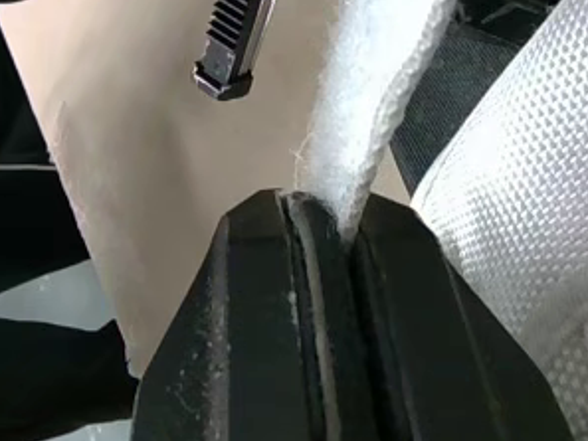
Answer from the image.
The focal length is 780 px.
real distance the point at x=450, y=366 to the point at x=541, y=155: 5 centimetres
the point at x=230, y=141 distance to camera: 24 centimetres
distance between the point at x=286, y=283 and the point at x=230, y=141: 17 centimetres
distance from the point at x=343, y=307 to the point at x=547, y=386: 2 centimetres
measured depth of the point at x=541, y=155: 10 centimetres
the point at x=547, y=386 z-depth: 7 centimetres
